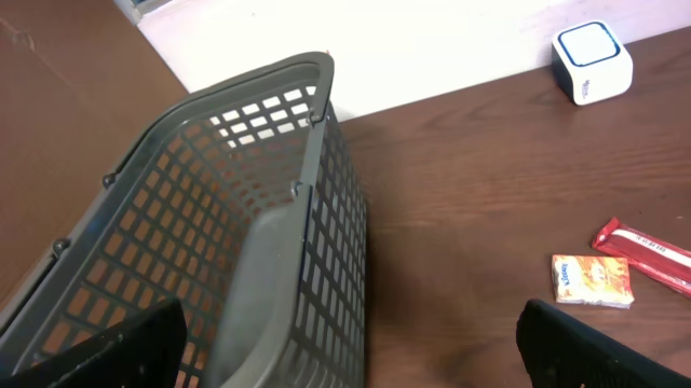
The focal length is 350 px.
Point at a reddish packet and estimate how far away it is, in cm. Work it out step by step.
Pixel: (659, 259)
Edges: (640, 271), (657, 239)
Apparent size = √((657 - 640)² + (271 - 239)²) = 36 px
Real size ≈ 4.0 cm
Depth = focal length · real size / apparent size = 350 · 4.0 / 36 = 38.9 cm
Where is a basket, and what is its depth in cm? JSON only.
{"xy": [221, 225], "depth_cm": 58.5}
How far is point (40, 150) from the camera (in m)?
0.49
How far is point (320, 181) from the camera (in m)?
0.31
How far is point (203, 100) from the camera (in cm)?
49.7
